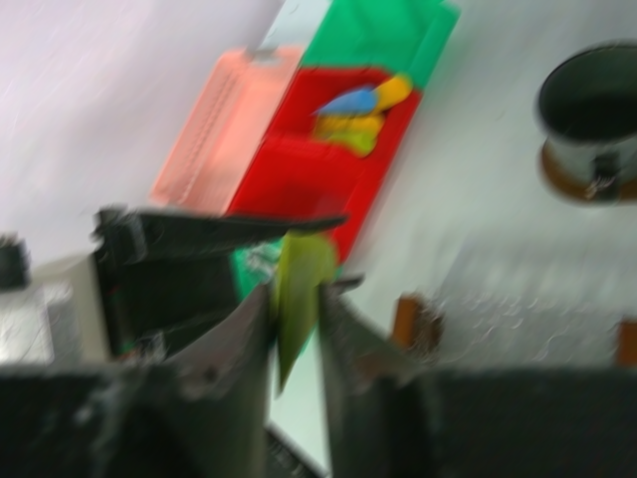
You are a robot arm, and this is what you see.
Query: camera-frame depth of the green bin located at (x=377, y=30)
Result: Approximately 64.4 cm.
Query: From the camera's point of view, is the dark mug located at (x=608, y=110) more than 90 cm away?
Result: No.
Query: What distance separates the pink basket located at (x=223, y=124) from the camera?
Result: Approximately 78.4 cm.
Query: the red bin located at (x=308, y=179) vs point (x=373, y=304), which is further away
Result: The red bin located at (x=308, y=179).
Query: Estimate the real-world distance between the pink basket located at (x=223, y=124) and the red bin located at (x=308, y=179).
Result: Approximately 25.2 cm.
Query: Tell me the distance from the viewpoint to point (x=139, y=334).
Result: Approximately 18.1 cm.
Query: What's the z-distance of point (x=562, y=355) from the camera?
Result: Approximately 38.8 cm.
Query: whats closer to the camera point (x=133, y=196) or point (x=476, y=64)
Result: Point (x=476, y=64).
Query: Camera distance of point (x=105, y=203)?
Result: Approximately 76.2 cm.
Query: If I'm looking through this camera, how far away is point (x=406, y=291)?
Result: Approximately 49.3 cm.
